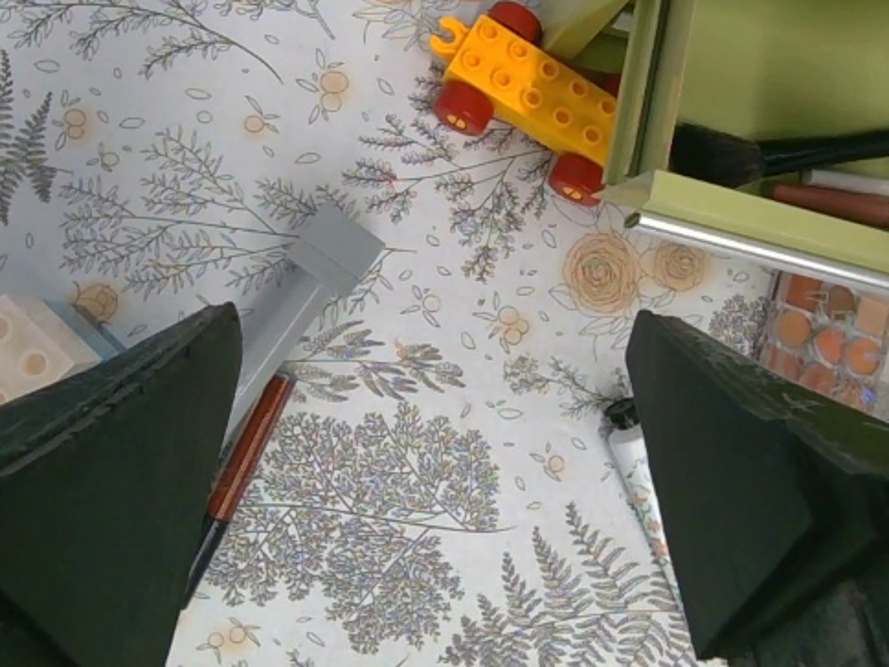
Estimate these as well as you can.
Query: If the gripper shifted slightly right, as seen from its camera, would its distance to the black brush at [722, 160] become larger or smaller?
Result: smaller
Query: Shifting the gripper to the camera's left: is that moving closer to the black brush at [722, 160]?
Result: no
